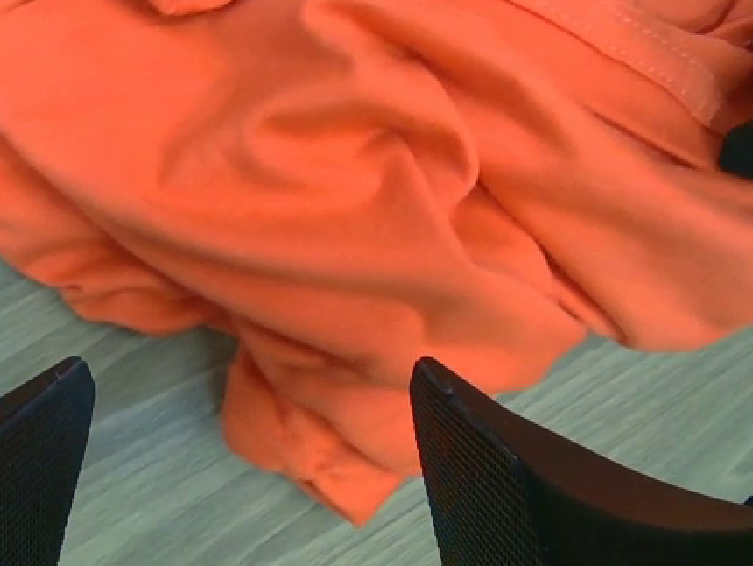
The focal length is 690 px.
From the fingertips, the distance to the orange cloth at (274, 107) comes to 5.8 centimetres.
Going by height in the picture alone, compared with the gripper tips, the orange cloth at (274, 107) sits higher.
